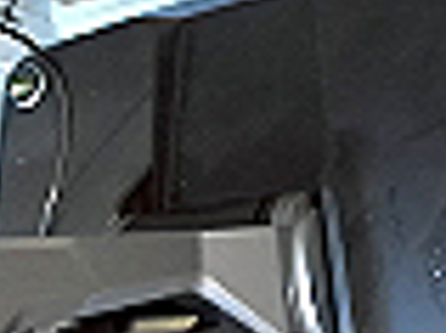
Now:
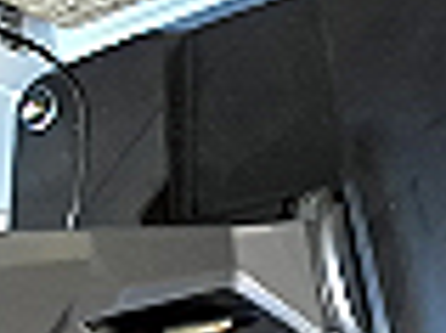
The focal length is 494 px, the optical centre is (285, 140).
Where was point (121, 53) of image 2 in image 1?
[113, 36]
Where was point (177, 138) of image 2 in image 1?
[163, 127]
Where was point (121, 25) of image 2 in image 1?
[118, 4]
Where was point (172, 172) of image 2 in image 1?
[155, 160]
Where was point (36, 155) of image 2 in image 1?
[21, 133]
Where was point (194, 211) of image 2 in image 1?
[174, 201]
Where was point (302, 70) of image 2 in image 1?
[292, 68]
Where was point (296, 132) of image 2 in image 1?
[281, 131]
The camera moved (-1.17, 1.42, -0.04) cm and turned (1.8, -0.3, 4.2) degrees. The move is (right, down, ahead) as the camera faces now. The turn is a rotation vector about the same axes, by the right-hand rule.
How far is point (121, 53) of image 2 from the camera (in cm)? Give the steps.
In image 1: (113, 36)
Lens distortion: small
With the camera's turn undone = (113, 36) rotated by (-1.8, 0.3, -4.2) degrees = (110, 65)
Parallax in y = 65 - 53 = 12 px
Pixels from centre = 65 - 140 = -75 px
Depth = (focal length * move down - pixels from centre * move ahead) / parallax = (494 * 1.42 - (-75) * (-0.04)) / 12 = (701.48 - 3) / 12 = 698.48 / 12 = 58.2 cm
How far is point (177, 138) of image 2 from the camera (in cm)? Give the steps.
In image 1: (163, 127)
Lens distortion: small
With the camera's turn undone = (163, 127) rotated by (-1.8, 0.3, -4.2) degrees = (166, 151)
Parallax in y = 151 - 138 = 13 px
Pixels from centre = 151 - 140 = 11 px
Depth = (focal length * move down - pixels from centre * move ahead) / parallax = (494 * 1.42 - 11 * (-0.04)) / 13 = (701.48 - (-0.44)) / 13 = 701.92 / 13 = 54.0 cm
